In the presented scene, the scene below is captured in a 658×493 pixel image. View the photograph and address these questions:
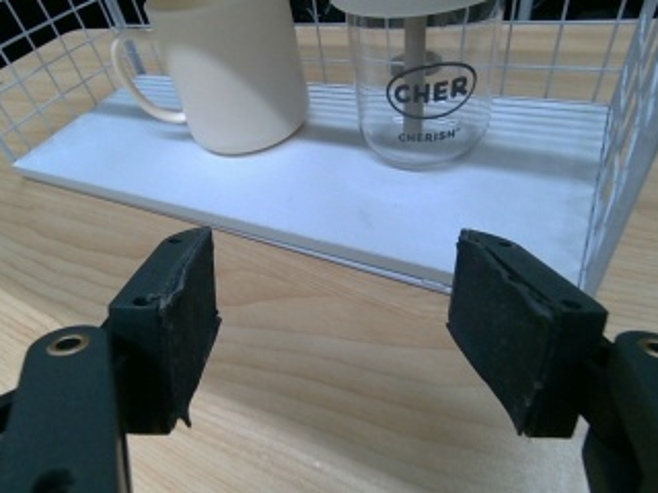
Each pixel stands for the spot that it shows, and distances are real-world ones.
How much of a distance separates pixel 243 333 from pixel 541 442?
0.421 ft

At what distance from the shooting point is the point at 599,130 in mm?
253

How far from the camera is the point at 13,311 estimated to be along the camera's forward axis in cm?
24.4

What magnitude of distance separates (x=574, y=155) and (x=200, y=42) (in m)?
0.21

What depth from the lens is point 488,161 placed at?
248 mm

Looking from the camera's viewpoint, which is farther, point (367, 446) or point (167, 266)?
point (367, 446)

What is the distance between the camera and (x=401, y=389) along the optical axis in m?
0.18

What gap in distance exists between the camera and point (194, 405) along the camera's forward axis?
0.19 m

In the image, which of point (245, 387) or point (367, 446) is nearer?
point (367, 446)

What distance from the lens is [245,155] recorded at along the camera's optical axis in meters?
0.29

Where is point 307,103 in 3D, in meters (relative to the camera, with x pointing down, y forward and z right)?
(-0.095, 0.295, -0.015)

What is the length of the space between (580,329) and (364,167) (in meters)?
0.20

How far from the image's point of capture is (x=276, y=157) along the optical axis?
0.28 m

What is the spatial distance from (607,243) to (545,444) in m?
0.07

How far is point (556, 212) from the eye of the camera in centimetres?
21.5

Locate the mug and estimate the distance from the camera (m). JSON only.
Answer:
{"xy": [227, 70], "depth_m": 0.247}

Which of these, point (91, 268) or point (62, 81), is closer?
point (91, 268)

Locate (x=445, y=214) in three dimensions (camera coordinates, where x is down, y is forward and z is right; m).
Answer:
(-0.016, 0.224, 0.057)

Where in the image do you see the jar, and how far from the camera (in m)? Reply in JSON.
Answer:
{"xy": [424, 87], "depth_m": 0.208}
